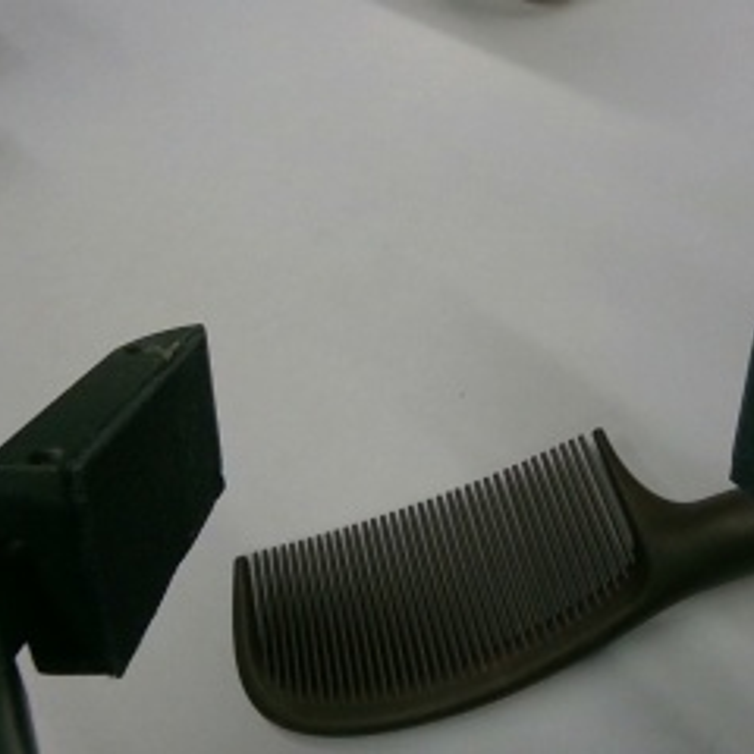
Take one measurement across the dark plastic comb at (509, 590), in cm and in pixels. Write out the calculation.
Actual span ≈ 4.9 cm
Edges: (472, 485), (539, 675)
Span in the image = √((539 - 472)² + (675 - 485)²) = 201 px
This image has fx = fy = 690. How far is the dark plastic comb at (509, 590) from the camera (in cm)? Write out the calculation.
Depth = focal length · actual span / span in the image = 690 · 4.9 / 201 = 16.8 cm
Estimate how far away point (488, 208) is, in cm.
22.4
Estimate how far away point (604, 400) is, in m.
0.183
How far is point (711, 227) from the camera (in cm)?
20.1
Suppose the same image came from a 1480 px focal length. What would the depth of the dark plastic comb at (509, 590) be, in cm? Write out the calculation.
Depth = focal length · actual span / span in the image = 1480 · 4.9 / 201 = 36.1 cm
